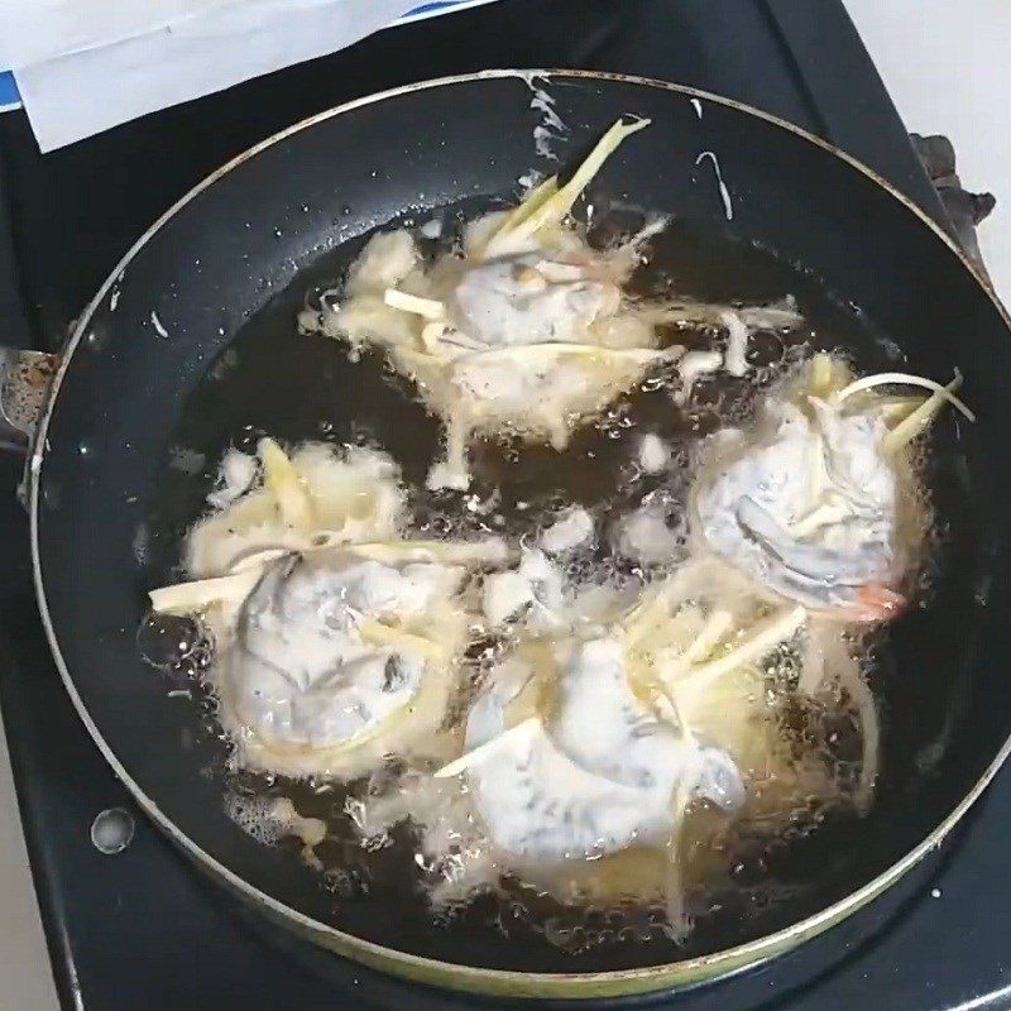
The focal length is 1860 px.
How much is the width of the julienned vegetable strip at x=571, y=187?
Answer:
5 mm
